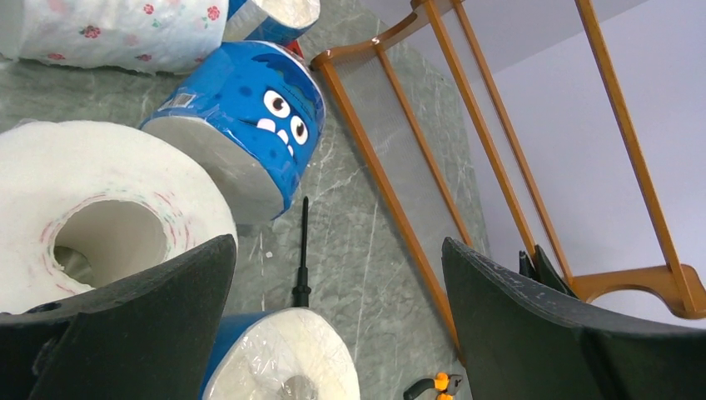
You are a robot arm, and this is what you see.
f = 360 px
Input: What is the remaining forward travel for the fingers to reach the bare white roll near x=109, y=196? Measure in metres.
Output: 0.014m
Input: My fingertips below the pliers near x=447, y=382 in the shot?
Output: No
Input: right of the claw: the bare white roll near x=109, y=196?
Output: No
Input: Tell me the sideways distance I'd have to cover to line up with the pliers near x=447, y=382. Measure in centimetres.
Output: 13.8cm to the right
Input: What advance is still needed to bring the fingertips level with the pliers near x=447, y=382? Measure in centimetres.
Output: 3.9cm
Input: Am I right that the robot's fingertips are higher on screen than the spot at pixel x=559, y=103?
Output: No
